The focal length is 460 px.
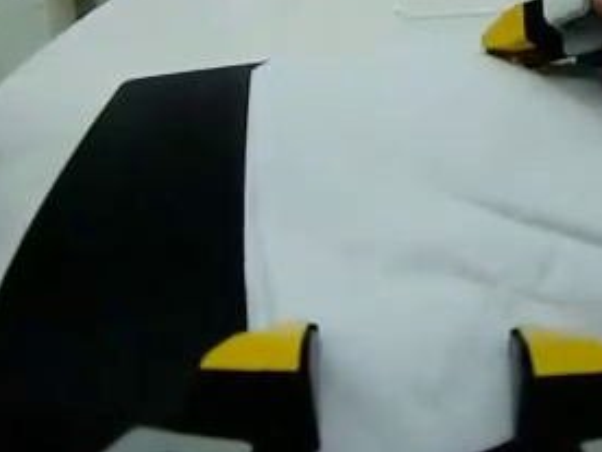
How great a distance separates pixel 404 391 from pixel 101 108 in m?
0.28

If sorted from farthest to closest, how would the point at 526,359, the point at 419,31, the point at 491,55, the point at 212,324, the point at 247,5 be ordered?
the point at 247,5 > the point at 419,31 > the point at 491,55 > the point at 212,324 > the point at 526,359

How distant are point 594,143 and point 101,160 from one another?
25.8 cm

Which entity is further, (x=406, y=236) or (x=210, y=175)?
(x=210, y=175)

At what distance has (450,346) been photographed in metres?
0.12

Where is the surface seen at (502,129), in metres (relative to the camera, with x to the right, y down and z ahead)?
(0.099, -0.046, 0.208)

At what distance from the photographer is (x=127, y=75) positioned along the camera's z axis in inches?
13.85

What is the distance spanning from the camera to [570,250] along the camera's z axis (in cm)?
13.7

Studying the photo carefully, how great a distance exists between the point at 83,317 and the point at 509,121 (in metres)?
0.21

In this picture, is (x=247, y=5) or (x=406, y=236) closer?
(x=406, y=236)

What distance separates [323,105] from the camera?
0.26m

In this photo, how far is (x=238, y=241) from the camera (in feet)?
0.58

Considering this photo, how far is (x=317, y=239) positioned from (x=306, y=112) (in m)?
0.11

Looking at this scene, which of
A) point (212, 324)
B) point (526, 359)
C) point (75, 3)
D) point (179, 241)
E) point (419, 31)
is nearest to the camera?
point (526, 359)

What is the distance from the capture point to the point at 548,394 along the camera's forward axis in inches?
3.17

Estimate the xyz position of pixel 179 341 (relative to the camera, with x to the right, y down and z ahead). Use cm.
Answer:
(-3.9, 3.8, 14.0)

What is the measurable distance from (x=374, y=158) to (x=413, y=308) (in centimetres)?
9.1

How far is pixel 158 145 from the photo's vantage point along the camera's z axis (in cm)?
24.6

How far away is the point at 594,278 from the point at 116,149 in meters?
0.24

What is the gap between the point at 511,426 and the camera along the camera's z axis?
0.10 m

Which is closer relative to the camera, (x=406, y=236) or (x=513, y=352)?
(x=513, y=352)

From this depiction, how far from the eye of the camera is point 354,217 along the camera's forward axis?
0.575 ft

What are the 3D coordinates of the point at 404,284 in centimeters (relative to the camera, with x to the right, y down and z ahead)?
(3.2, 1.9, 14.3)
